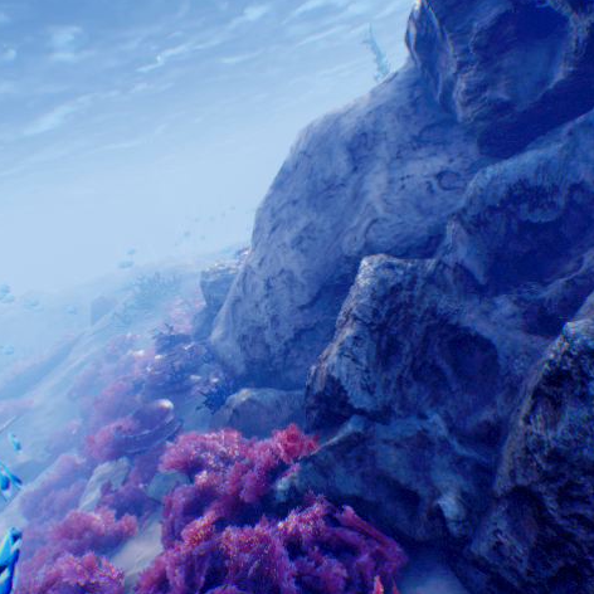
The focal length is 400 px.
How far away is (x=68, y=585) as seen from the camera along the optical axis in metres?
3.96

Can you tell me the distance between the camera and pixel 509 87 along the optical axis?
4.84 m

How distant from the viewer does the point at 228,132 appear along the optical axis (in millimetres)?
48003

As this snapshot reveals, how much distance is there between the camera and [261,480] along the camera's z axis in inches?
162

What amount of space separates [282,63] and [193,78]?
22.0 feet

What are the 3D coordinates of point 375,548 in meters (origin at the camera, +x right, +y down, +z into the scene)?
(0.67, 2.16, 3.40)

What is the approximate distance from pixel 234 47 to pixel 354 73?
20688 mm

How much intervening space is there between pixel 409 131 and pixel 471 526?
518cm

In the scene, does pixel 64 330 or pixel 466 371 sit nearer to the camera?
pixel 466 371

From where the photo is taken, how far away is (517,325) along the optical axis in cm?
424

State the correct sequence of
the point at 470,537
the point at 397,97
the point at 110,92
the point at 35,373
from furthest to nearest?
1. the point at 110,92
2. the point at 35,373
3. the point at 397,97
4. the point at 470,537

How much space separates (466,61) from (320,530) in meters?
5.42

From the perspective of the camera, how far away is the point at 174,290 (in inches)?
738

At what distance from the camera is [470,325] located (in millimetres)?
4343

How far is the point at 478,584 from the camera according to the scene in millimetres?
3274

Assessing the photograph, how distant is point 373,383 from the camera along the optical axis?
417cm

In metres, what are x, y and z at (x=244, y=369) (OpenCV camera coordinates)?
(-1.02, 1.41, 7.65)

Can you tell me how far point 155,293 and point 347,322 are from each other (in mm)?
16570

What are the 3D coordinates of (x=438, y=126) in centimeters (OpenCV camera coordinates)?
(206, -248, 617)

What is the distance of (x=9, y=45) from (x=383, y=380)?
17.8 metres

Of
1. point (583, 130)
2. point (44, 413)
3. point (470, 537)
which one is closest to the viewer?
point (470, 537)

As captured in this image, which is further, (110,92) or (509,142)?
(110,92)

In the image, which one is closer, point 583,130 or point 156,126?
point 583,130
